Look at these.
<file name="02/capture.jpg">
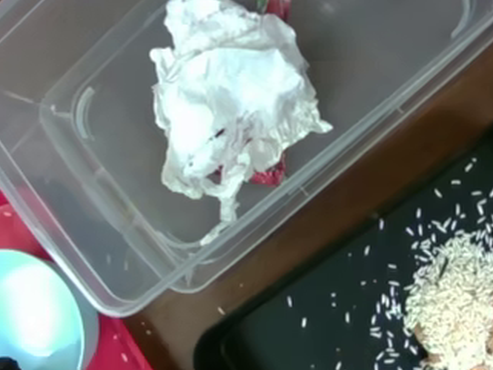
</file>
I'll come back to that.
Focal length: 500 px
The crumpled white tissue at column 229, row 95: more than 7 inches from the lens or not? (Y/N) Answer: Y
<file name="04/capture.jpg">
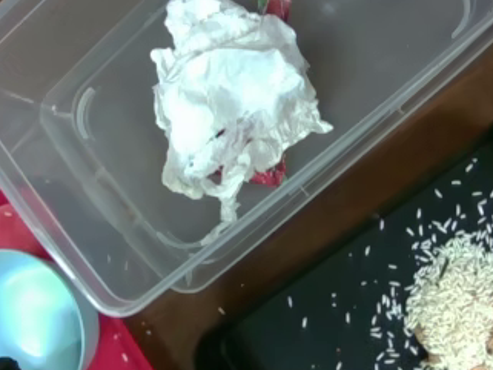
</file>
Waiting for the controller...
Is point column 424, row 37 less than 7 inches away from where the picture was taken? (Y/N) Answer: N
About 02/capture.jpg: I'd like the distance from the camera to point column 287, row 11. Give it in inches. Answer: 14.1 inches
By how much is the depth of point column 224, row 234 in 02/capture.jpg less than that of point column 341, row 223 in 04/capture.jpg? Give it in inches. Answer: 3.1 inches
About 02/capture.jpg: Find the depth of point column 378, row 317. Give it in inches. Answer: 13.1 inches
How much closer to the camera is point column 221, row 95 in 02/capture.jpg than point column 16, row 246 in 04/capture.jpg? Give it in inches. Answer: 2.8 inches
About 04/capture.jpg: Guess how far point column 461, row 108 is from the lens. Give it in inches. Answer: 13.2 inches
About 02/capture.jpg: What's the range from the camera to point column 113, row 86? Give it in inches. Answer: 14.9 inches
